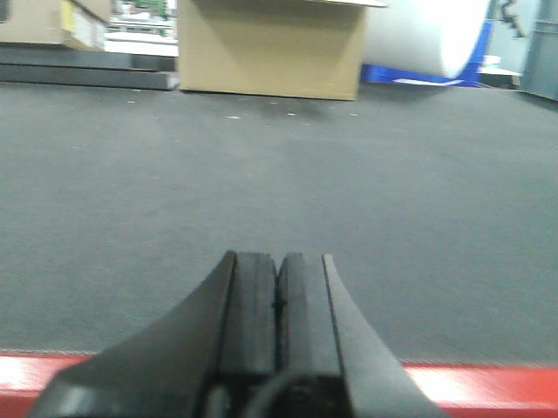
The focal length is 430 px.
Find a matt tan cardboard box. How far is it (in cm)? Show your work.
Pixel: (297, 48)
Endpoints: (178, 41), (361, 52)
Apparent span = √((361 - 178)² + (52 - 41)²) = 183 px
True span ≈ 44.1 cm
Depth = focal length × true span / apparent span = 430 × 44.1 / 183 = 103.6 cm
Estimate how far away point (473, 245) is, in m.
0.44
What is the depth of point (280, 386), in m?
0.07
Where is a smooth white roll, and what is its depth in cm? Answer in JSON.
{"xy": [429, 37], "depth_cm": 116.6}
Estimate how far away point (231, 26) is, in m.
0.99
